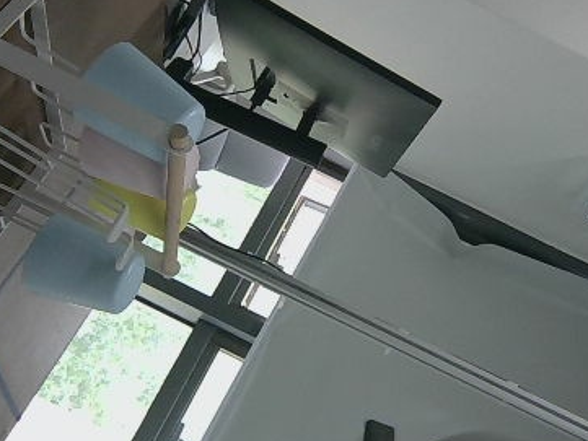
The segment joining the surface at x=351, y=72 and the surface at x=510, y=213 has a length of 85 inches.
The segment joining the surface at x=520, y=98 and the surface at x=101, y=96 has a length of 83 inches.
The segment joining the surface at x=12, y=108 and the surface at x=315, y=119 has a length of 23 inches.
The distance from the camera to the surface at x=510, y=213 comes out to 116 inches.
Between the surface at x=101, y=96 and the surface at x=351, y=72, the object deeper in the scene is the surface at x=351, y=72.
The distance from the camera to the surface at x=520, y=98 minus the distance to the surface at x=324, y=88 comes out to 55 inches.
